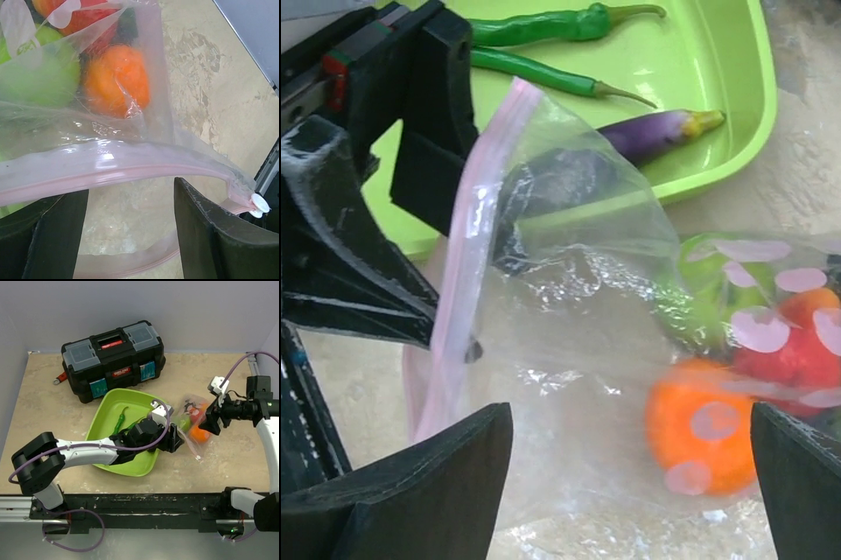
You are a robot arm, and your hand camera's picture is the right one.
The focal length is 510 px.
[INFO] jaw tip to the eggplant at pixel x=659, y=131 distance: 10.4 in
